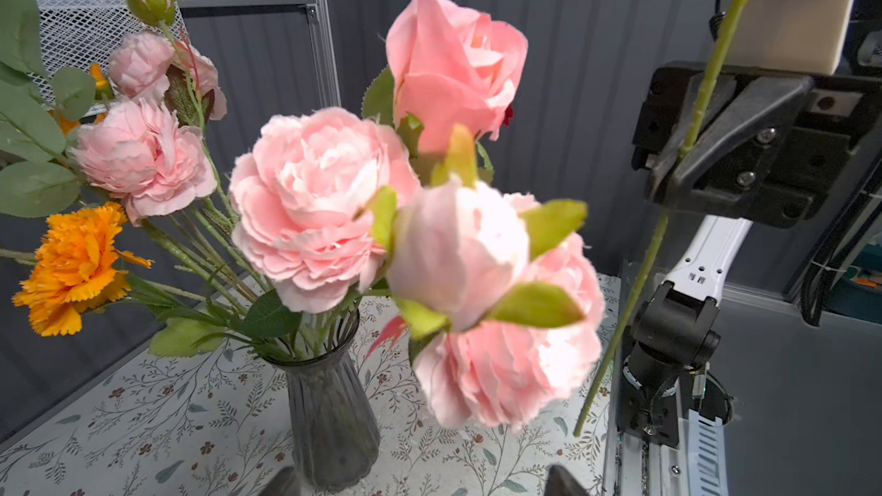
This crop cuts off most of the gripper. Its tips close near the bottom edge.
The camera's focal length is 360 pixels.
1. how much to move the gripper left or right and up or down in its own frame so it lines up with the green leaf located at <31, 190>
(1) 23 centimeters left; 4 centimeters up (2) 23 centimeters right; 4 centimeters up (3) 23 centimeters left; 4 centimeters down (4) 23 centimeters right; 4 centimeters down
1
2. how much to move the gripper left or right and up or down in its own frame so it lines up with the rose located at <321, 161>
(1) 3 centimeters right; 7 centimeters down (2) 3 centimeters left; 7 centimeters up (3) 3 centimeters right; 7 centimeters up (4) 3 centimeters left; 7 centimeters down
2
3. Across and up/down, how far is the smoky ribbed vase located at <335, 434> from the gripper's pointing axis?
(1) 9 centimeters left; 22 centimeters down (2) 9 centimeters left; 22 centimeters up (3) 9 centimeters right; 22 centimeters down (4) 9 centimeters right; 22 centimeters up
1
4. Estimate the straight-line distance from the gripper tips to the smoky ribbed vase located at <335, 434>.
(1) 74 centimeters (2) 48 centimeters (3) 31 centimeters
3
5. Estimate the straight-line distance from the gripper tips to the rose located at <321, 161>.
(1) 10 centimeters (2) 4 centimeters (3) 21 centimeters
1
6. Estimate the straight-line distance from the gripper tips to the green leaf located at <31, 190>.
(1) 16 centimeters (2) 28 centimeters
2
